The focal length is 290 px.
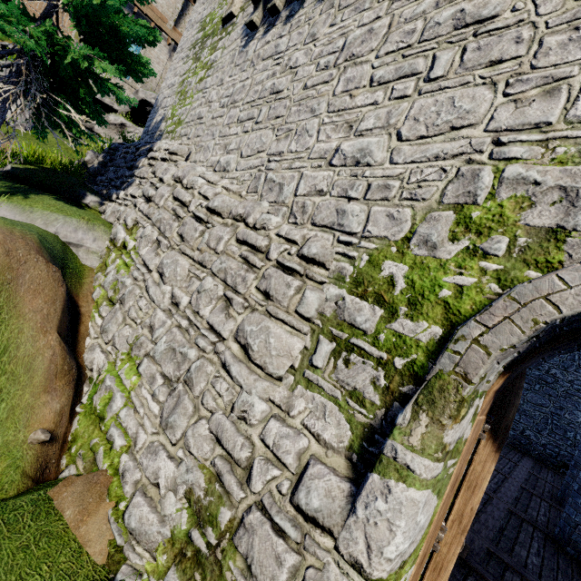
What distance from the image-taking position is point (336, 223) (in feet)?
12.0

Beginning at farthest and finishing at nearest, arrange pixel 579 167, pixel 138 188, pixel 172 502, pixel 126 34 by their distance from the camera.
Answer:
pixel 138 188 → pixel 126 34 → pixel 172 502 → pixel 579 167

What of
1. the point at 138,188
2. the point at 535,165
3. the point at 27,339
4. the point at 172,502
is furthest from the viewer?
the point at 138,188

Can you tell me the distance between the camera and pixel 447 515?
303 centimetres

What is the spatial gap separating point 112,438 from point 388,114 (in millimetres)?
5745

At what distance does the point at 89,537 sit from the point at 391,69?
6.89 metres

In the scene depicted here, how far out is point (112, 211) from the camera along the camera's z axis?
8.55 metres

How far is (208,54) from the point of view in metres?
9.26

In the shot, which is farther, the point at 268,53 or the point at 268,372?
the point at 268,53

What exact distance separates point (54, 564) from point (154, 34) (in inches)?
430

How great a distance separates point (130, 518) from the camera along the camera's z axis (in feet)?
11.2

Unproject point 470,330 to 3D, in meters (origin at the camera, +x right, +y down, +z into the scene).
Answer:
(1.41, 0.32, 2.27)

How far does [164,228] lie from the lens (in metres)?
5.96

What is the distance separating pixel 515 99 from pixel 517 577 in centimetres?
738

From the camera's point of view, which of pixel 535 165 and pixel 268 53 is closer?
pixel 535 165

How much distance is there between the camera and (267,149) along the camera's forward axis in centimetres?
528

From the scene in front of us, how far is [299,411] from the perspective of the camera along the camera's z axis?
125 inches

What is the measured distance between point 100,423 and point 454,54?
264 inches

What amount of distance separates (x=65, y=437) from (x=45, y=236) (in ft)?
12.8

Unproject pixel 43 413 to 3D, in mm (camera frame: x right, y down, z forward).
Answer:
(-3709, 1844, 4355)

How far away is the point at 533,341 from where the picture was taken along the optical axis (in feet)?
7.43

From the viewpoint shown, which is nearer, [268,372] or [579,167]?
[579,167]

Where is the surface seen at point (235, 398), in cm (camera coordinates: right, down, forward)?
(-66, 129, 349)
